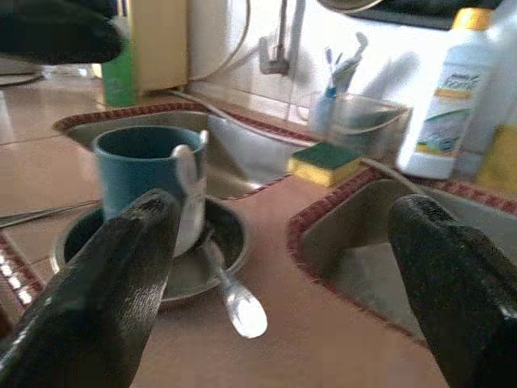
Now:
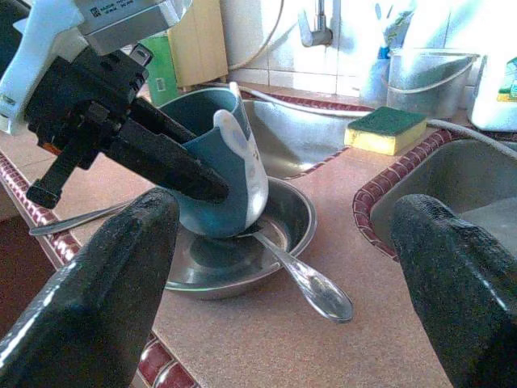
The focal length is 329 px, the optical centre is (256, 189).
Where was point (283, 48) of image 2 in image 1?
[242, 69]
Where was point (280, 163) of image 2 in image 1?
[227, 177]
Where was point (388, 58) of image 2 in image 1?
[334, 98]
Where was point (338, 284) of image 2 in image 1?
[262, 302]
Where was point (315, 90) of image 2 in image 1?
[268, 114]
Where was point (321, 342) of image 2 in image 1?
[242, 351]
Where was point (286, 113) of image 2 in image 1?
[238, 132]
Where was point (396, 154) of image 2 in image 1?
[331, 186]
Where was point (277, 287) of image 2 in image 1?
[209, 300]
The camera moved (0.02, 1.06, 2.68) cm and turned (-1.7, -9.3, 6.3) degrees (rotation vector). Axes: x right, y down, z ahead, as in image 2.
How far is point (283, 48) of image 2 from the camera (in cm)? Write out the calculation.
Match in image 1: (242, 69)
Lens distortion: small
Corrected for the turn = (242, 69) rotated by (1.7, 9.3, -6.3) degrees = (282, 57)
Shift in y = 57 - 48 = 9 px, too small to triangulate
Depth: about 72.7 cm
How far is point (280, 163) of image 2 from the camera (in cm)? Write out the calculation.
Match in image 1: (227, 177)
Lens distortion: small
Corrected for the turn = (227, 177) rotated by (1.7, 9.3, -6.3) degrees = (279, 168)
Shift in y = 168 - 163 = 5 px, too small to triangulate
Depth: about 72.7 cm
